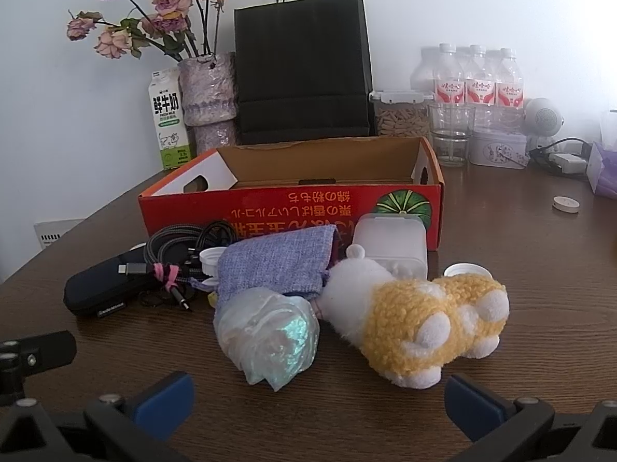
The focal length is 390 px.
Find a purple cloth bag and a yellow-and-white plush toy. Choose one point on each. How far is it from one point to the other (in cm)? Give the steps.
Purple cloth bag: at (276, 260), depth ~ 31.0 cm
Yellow-and-white plush toy: at (418, 320), depth ~ 20.4 cm
Gap across the image ~ 9.7 cm
Depth gap = 31.0 - 20.4 = 10.6 cm
Straight-line distance = sqrt(gap across the image**2 + depth gap**2) = sqrt(9.7**2 + 10.6**2) = 14.4 cm
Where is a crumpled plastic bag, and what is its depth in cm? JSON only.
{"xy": [268, 333], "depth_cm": 21.7}
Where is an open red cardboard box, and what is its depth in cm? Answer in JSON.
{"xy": [289, 208], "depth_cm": 38.2}
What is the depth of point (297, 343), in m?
0.22
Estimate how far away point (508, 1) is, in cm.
55.0
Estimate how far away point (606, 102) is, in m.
0.60
